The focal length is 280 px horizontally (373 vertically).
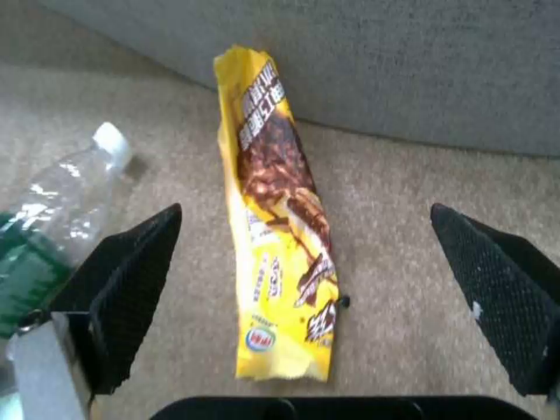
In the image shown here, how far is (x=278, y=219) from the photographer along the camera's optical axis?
219 millimetres

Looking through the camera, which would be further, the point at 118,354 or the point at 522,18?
the point at 522,18

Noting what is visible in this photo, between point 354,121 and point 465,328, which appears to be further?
point 354,121

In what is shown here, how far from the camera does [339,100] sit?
241 millimetres

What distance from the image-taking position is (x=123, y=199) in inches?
11.09

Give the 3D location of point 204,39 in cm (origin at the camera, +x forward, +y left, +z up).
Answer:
(25.4, 6.8, 11.4)

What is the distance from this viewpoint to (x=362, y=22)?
18.1 cm

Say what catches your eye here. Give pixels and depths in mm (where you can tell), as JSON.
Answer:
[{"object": "clear water bottle", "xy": [55, 210]}, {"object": "yellow snack wrapper", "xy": [280, 221], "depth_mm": 219}]

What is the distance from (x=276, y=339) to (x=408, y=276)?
0.111m

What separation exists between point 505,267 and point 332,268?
0.432 ft

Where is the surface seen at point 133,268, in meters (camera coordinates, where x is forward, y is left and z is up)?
(0.081, 0.042, -0.013)

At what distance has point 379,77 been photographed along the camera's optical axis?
210mm

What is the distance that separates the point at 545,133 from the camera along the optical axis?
0.685 ft

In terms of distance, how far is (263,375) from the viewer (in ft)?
0.616

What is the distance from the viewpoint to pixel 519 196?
22.8cm

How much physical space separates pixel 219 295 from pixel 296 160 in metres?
0.108
